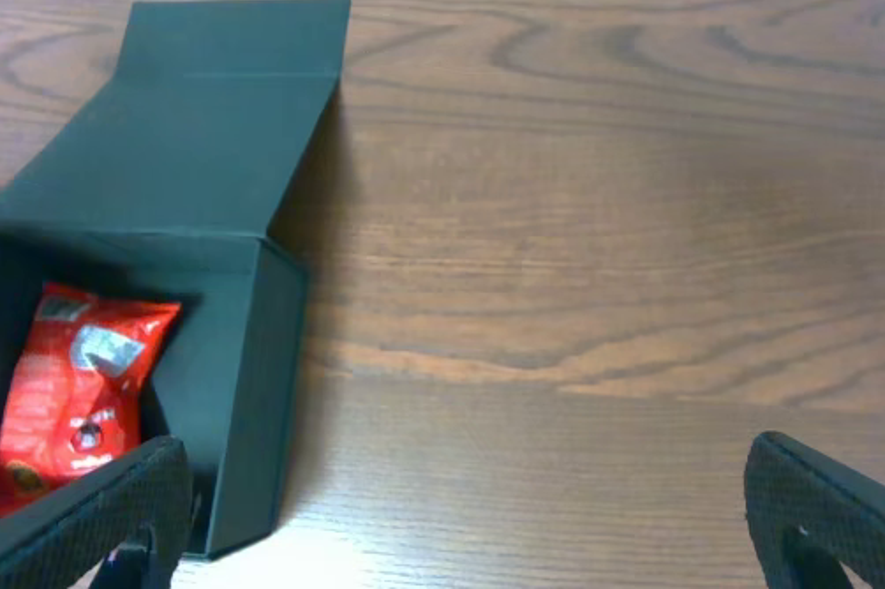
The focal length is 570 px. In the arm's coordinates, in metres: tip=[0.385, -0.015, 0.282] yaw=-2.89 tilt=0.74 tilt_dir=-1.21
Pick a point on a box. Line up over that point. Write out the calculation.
Box: at (131, 216)
Going straight down, the gripper lands at: (507, 459)
Gap right in the image ≈ -0.232 m
Gap up in the image ≈ 0.145 m
Image right, in the arm's axes = (cos(yaw), sin(yaw)) = (cos(-2.89), sin(-2.89)) = (-0.969, -0.249)
Image up, in the arm's axes = (-sin(yaw), cos(yaw)) = (0.249, -0.969)
Move = gap right · image right + gap up · image up = -0.232 · (-0.969, -0.249) + 0.145 · (0.249, -0.969) = (0.261, -0.083) m
Goal = tip + move = (0.385, -0.015) + (0.261, -0.083) = (0.646, -0.098) m
Distance to move = √(0.261² + (-0.083)²) = 0.274 m
Lined up before moving (within 0.02 m)? 0.274 ≥ 0.02, so no
